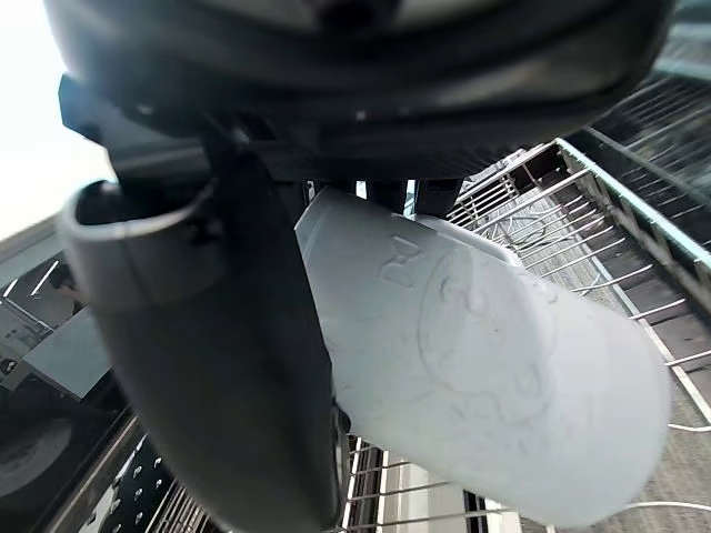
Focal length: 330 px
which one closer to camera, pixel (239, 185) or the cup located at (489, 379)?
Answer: pixel (239, 185)
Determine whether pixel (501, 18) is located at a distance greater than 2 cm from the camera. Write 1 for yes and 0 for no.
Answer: 1
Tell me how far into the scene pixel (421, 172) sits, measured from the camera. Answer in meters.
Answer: 0.077 m
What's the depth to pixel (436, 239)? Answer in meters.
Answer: 0.088 m
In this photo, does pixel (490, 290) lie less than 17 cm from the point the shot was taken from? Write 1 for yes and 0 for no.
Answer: 1
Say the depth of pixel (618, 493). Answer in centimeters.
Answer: 8.0 cm
